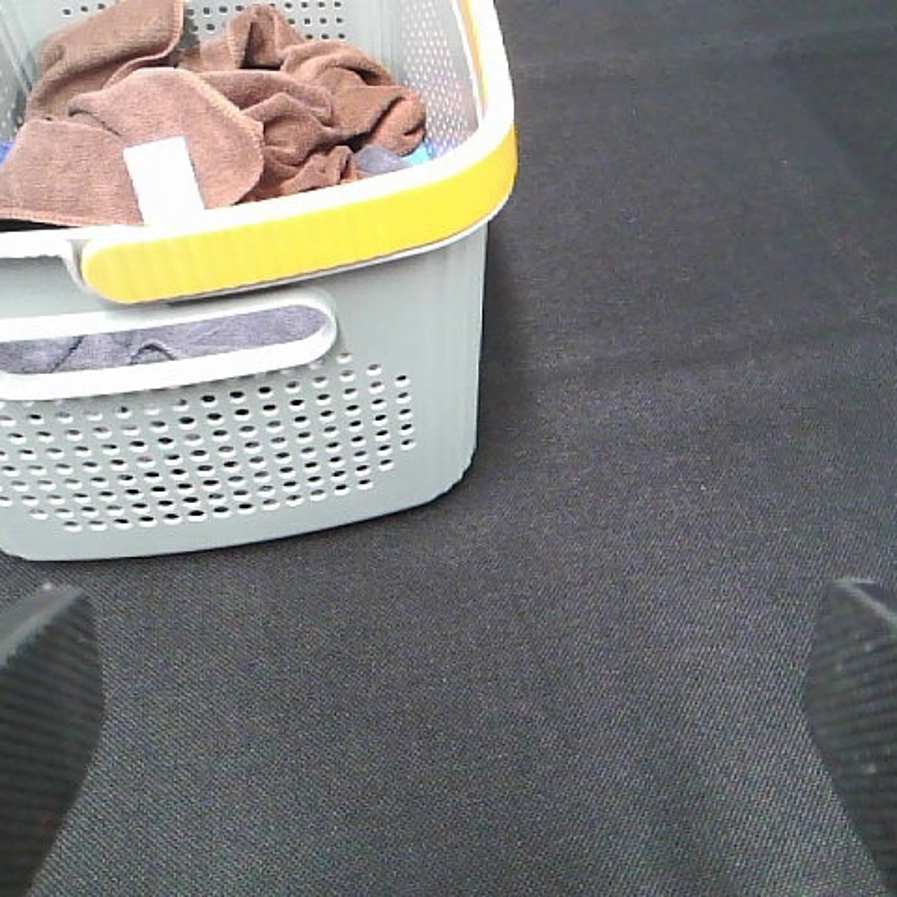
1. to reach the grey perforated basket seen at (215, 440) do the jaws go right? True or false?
False.
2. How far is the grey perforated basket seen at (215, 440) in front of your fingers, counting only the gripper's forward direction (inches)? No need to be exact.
9
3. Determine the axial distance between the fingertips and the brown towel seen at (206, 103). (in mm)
355
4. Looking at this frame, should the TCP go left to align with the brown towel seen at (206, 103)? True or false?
True.
